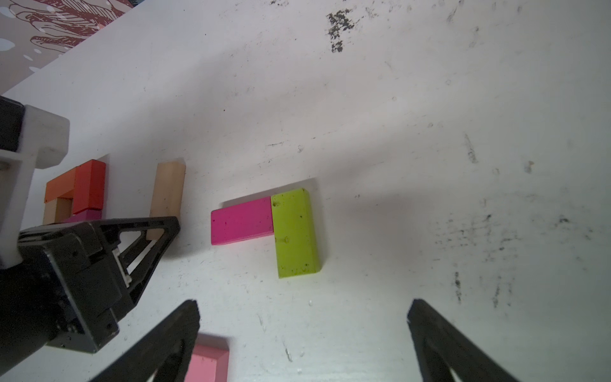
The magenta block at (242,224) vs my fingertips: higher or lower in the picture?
higher
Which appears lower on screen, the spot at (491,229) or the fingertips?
the fingertips
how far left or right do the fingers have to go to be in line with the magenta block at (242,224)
left 5.2 centimeters
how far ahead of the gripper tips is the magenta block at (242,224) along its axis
8.5 centimeters
